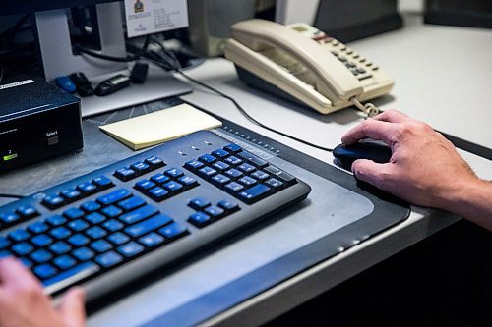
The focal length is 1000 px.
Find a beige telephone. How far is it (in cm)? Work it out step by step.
Pixel: (304, 65)
Edge pixels: (227, 41), (387, 92)
Size in the image = √((387 − 227)² + (92 − 41)²) = 168 px
True size ≈ 22.4 cm
Distance = focal length × true size / size in the image = 1000 × 22.4 / 168 = 133.3 cm
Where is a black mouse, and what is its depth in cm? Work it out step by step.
Pixel: (361, 152)
Edge pixels: (334, 155), (391, 150)
Size in the image = √((391 − 334)² + (155 − 150)²) = 57 px
True size ≈ 6.5 cm
Distance = focal length × true size / size in the image = 1000 × 6.5 / 57 = 114.0 cm
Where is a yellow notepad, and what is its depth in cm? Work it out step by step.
Pixel: (159, 126)
Edge pixels: (99, 128), (218, 120)
Size in the image = √((218 − 99)² + (128 − 120)²) = 119 px
True size ≈ 14.6 cm
Distance = focal length × true size / size in the image = 1000 × 14.6 / 119 = 122.7 cm
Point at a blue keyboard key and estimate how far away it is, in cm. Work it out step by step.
Pixel: (72, 274)
Edge pixels: (42, 283), (97, 266)
Size in the image = √((97 − 42)² + (283 − 266)²) = 58 px
True size ≈ 5.3 cm
Distance = focal length × true size / size in the image = 1000 × 5.3 / 58 = 91.4 cm
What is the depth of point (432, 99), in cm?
135.4
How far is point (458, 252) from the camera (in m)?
1.309
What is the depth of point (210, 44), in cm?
151.6
